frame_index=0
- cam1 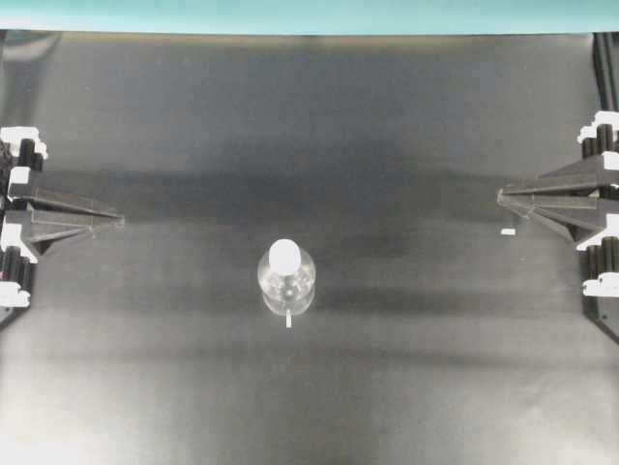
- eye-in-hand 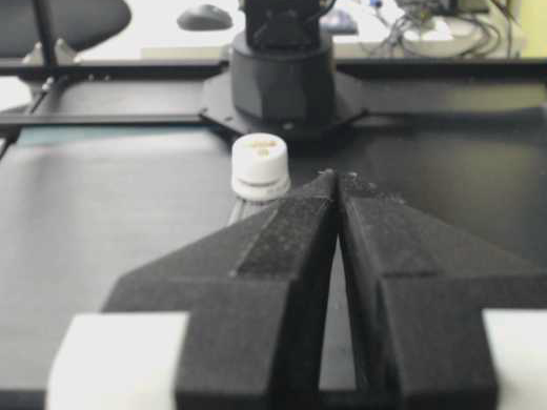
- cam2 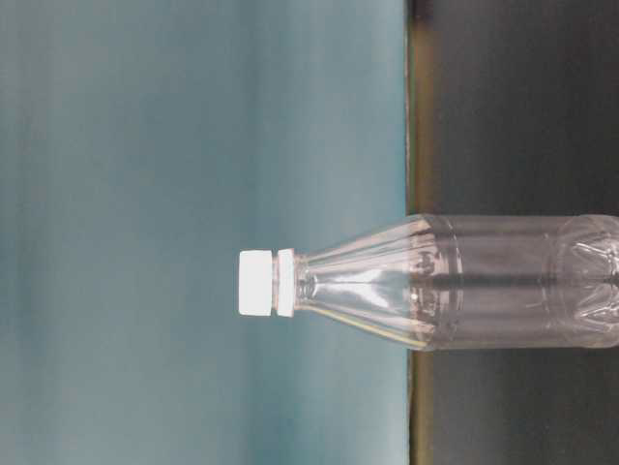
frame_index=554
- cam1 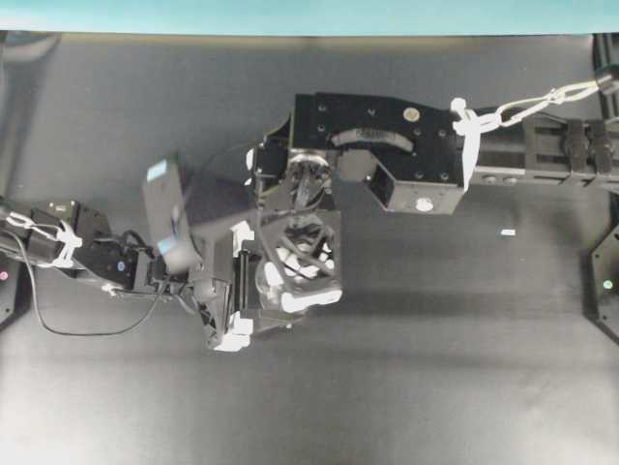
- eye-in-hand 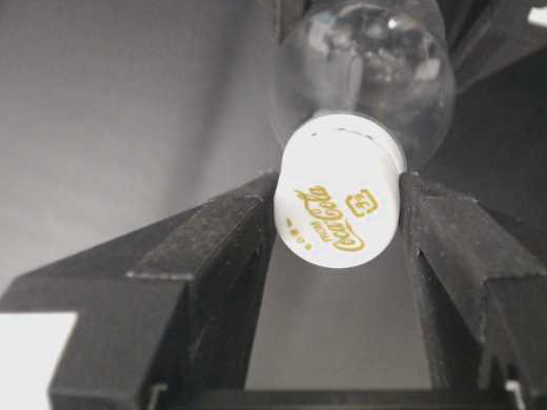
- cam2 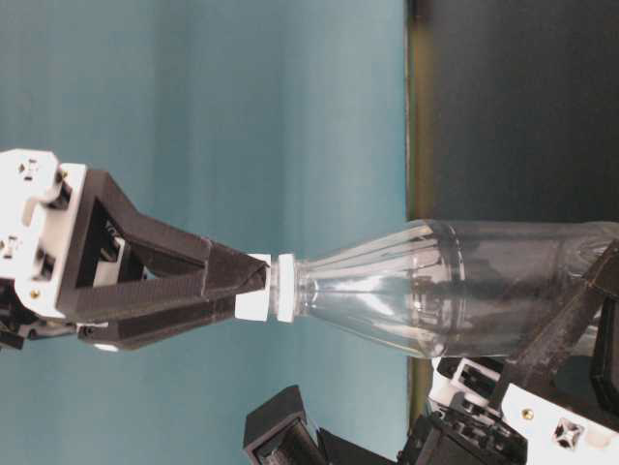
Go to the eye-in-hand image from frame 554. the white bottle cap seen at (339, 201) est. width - 2.8cm
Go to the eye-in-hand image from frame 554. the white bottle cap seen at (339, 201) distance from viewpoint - 15.7cm
